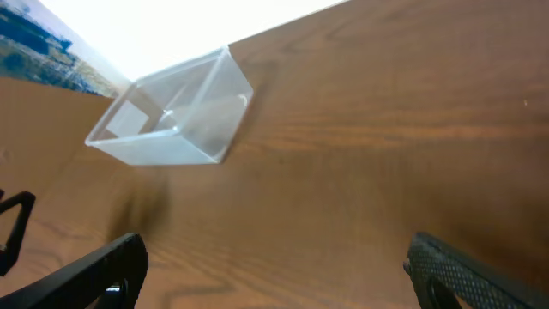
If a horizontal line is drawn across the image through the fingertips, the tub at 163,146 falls above it.
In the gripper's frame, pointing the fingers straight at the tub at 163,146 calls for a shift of 169 mm to the left and 96 mm down.
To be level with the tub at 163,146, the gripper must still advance 319 mm.
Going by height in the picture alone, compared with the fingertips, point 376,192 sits higher.
